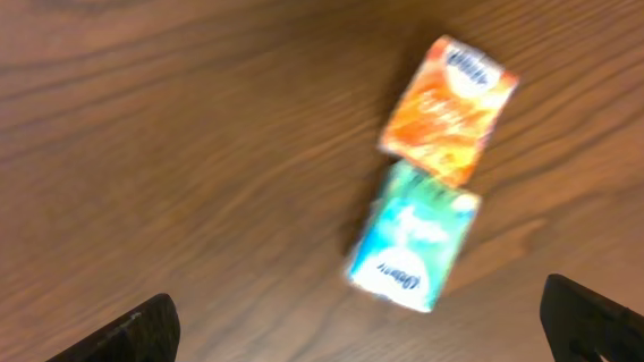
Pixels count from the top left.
Relative to where the jaws point in the wrist view, the snack bag seen at x=460, y=87 is 33mm up.
The fingertips would draw even with the teal packet seen at x=423, y=213 after a forward move of 111mm.
The off-center distance of the teal packet seen at x=423, y=213 from the gripper centerline is 42mm right.
